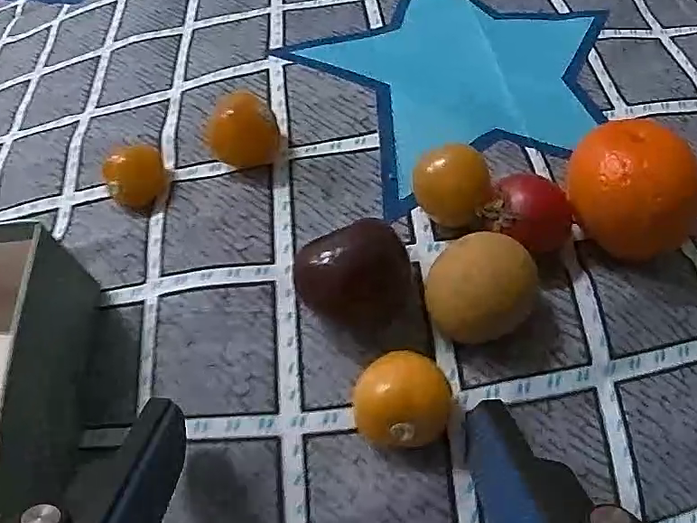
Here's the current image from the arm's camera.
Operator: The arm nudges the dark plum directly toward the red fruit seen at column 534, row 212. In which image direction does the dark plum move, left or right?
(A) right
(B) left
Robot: (A)
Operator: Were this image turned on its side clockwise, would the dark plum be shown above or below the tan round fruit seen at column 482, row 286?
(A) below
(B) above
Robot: (B)
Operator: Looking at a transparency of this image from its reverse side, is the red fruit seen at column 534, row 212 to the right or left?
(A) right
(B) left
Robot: (B)
